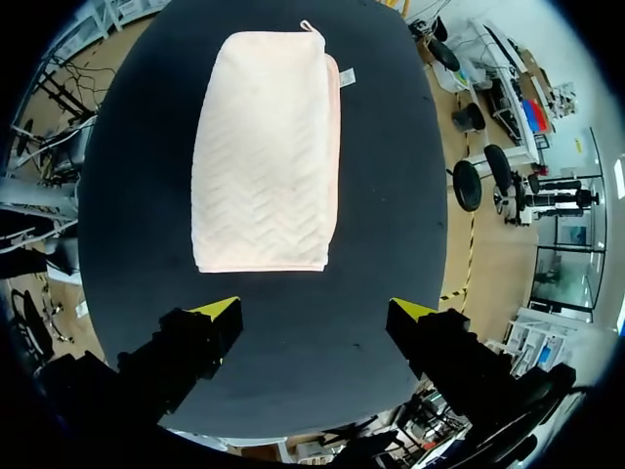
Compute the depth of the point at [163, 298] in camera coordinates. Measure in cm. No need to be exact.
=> 22cm.
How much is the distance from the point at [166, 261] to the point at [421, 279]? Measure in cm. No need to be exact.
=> 41cm.
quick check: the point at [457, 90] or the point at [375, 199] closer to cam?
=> The point at [375, 199].
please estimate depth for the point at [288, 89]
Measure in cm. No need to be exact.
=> 23cm.
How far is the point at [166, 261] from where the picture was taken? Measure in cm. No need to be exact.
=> 22cm.
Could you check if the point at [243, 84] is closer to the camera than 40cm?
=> Yes.
